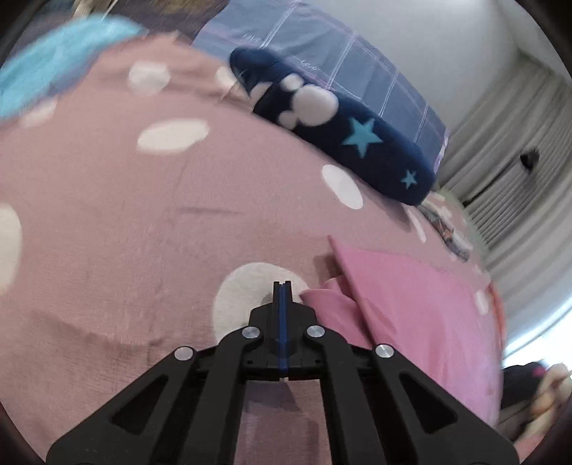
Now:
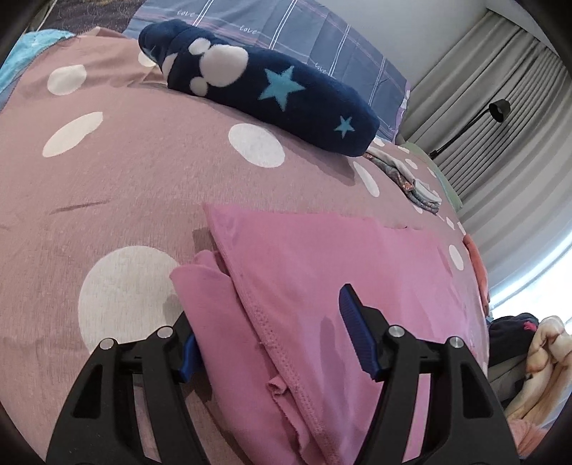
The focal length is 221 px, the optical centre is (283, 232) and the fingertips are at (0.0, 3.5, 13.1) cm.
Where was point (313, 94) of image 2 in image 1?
[388, 147]
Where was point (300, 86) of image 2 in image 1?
[378, 139]
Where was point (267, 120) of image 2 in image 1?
[344, 163]
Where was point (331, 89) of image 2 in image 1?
[402, 145]
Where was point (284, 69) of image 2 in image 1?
[366, 120]
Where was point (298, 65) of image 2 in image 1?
[377, 119]
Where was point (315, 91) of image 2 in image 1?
[390, 144]
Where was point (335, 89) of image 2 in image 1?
[406, 145]
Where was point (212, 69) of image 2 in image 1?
[305, 108]
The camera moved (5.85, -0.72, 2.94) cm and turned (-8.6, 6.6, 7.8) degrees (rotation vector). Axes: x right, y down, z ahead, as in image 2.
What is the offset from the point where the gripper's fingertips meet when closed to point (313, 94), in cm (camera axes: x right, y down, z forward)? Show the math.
In image 1: (388, 147)
Lens distortion: too large to triangulate
Estimated depth: about 22.3 cm
Right of the camera: about 3.5 cm
Down from the camera: about -16.4 cm
From the fingertips = (right, down, depth) - fingertips = (3.5, -16.4, 22.3) - (0.0, 3.5, 13.1) = (3.5, -19.9, 9.2) cm
Is that point where the fingertips would close? no
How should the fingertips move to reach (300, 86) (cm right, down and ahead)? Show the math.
In image 1: (378, 139)
Lens distortion: too large to triangulate
Estimated depth: about 21.9 cm
Right of the camera: about 2.0 cm
Down from the camera: about -17.2 cm
From the fingertips = (right, down, depth) - fingertips = (2.0, -17.2, 21.9) - (0.0, 3.5, 13.1) = (2.0, -20.7, 8.8) cm
Is that point where the fingertips would close? no
